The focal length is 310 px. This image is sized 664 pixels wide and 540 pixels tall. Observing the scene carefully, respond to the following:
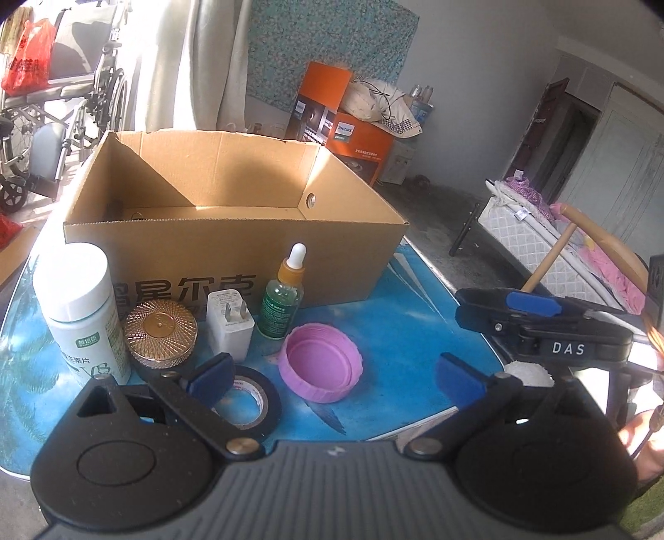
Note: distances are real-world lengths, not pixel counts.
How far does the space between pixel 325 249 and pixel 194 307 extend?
13.2 cm

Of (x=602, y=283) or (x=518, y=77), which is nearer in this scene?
(x=602, y=283)

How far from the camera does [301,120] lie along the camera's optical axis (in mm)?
1592

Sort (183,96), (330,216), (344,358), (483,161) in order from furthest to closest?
(483,161), (183,96), (330,216), (344,358)

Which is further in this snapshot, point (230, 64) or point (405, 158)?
point (405, 158)

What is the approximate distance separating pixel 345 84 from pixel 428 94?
1.216 metres

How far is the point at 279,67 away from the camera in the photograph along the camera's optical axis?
5.540 feet

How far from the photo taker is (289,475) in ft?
0.169

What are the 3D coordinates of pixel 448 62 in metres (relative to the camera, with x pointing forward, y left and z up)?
(2.072, -0.977, 1.911)

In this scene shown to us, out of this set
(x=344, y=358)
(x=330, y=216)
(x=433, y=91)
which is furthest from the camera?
(x=433, y=91)

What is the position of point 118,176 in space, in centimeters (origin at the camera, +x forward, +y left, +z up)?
(32.5, 28.8, 14.3)

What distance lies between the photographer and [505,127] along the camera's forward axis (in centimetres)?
280.5

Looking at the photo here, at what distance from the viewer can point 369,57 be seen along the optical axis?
1.868 metres

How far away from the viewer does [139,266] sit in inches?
8.04

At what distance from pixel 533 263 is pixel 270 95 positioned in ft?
6.279

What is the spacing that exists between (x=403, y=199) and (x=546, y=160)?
2585 millimetres

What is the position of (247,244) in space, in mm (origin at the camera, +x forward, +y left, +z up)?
(241, 70, 32)

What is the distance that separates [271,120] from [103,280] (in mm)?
2133

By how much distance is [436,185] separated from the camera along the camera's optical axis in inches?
118.42

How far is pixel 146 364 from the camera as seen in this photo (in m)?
0.186

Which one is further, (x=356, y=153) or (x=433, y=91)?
(x=433, y=91)

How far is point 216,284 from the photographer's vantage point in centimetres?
25.5

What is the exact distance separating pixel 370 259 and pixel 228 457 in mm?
286
